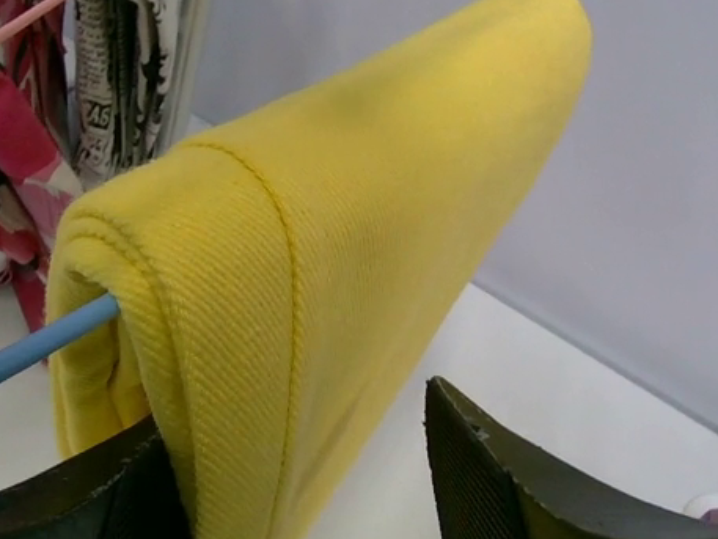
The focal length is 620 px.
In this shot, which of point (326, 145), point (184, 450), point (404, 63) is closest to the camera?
point (184, 450)

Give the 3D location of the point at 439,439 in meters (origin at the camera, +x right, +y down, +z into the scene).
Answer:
(0.017, 0.037, 0.133)

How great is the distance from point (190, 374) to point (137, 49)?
12.64 inches

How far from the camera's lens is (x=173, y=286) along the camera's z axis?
3.67 inches

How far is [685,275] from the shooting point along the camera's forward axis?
57.5 centimetres

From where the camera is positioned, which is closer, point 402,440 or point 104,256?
point 104,256

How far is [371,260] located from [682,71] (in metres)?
0.46

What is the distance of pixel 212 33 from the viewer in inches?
24.44

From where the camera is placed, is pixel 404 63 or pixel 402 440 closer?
pixel 404 63

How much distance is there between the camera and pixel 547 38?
22.8cm

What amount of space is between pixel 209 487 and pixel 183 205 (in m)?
0.05

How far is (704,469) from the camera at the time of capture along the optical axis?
22.68 inches

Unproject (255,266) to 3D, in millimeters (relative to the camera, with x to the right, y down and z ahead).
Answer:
(-17, 0, 103)

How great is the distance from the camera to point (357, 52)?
57.8 cm

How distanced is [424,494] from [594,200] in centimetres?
30.6

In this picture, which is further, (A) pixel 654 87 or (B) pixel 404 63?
(A) pixel 654 87

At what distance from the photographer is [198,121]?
2.146ft

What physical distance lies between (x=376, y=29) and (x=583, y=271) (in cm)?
30.1

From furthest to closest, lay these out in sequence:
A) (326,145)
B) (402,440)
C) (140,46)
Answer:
1. (402,440)
2. (140,46)
3. (326,145)

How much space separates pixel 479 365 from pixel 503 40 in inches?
15.41

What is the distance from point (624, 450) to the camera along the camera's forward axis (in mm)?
554

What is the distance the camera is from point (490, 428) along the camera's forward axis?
11.3 centimetres

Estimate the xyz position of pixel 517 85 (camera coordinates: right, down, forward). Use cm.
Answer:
(5.1, -5.9, 20.3)
